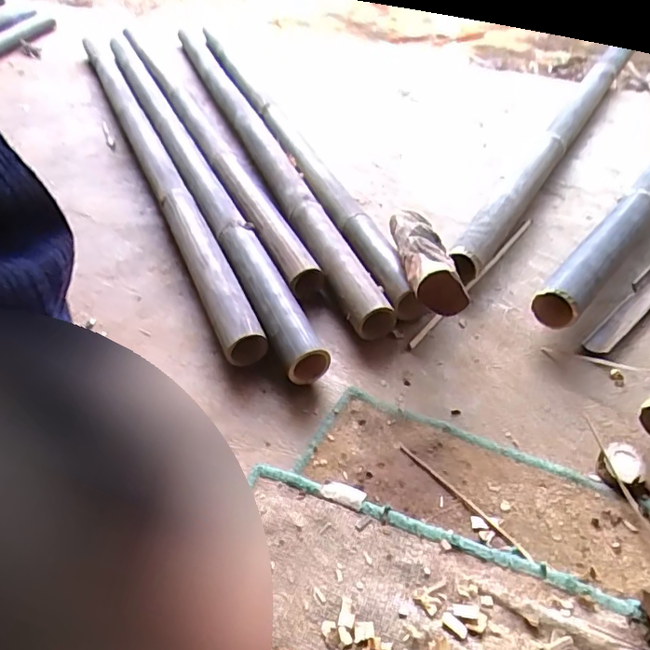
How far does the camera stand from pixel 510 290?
31.60 inches

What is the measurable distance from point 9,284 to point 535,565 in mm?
520

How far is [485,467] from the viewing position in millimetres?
588

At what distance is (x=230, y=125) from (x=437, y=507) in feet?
3.238

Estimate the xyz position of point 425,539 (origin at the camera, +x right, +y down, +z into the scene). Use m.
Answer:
(0.103, 0.220, 0.533)

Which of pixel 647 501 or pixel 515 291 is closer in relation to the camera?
pixel 647 501

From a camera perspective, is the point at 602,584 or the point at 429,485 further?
the point at 429,485

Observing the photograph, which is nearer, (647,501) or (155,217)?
(647,501)

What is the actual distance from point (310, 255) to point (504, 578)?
0.504 metres

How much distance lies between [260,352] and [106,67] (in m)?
1.214

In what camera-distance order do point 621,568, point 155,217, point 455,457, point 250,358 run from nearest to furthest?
point 621,568
point 455,457
point 250,358
point 155,217

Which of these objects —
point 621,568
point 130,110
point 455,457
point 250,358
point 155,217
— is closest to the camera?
point 621,568

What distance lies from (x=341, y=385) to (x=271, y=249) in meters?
0.266

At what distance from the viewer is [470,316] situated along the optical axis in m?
0.760

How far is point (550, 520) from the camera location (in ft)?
1.784

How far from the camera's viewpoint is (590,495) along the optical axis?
21.94 inches

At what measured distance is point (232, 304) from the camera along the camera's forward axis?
2.376 ft

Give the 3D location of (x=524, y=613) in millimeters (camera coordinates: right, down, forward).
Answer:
(184, 266, 481)

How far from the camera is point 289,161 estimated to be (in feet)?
3.292

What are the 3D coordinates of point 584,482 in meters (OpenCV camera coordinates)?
(0.283, 0.172, 0.568)

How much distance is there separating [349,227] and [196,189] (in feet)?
1.103

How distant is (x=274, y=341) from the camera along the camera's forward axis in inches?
27.11

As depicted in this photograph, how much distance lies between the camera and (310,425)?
64.8 cm
